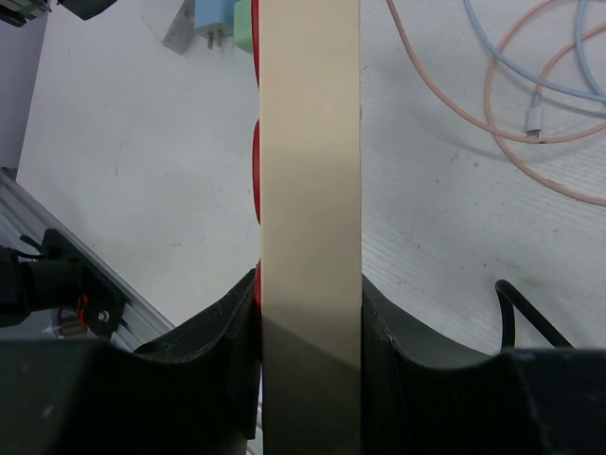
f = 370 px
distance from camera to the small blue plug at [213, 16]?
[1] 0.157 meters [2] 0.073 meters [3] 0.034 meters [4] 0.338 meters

4

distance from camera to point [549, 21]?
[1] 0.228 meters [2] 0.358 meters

1

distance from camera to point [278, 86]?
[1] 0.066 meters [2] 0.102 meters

2

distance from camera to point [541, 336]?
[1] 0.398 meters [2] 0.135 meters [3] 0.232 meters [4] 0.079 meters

3

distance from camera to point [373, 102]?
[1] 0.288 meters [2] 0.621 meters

1

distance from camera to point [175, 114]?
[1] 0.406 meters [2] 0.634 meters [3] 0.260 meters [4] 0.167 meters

1

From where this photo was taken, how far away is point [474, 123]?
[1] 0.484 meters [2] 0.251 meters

2

